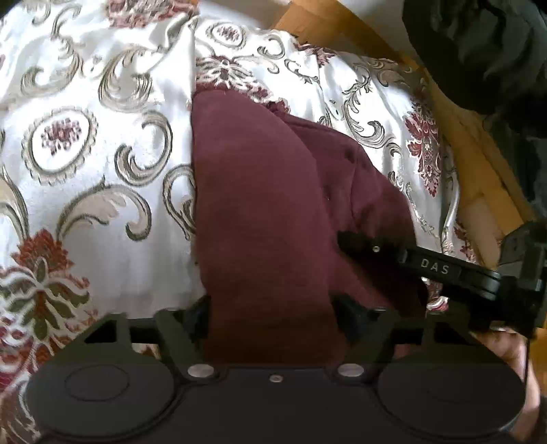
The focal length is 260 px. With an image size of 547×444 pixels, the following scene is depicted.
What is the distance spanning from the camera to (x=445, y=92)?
1.008 ft

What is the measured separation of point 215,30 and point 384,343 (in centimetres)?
40.6

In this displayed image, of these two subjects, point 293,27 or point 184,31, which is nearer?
point 184,31

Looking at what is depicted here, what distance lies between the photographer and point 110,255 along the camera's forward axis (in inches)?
5.58

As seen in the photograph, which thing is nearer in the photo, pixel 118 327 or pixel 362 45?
pixel 118 327

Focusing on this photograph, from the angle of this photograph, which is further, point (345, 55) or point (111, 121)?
point (345, 55)

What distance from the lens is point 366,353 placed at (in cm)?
6.8

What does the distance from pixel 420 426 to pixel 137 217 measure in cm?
18.6

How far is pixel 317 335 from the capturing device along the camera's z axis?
5.29 inches

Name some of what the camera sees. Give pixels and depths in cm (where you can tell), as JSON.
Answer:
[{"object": "white bedspread", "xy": [85, 191], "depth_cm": 13.9}, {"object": "dark fabric mass", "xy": [479, 51]}, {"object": "maroon garment", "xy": [267, 212], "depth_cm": 16.2}]

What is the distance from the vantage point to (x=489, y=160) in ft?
1.233

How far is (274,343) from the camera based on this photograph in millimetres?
134

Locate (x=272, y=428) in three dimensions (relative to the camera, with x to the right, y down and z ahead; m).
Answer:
(-0.001, 0.038, 0.041)

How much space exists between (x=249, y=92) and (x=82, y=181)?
0.184 metres

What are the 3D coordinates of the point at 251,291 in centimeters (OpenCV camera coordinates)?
(-1.4, 3.1, 14.4)

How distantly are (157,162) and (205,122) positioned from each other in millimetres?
51

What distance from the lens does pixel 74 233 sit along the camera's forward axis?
12.9 centimetres

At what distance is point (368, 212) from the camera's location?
0.230 meters
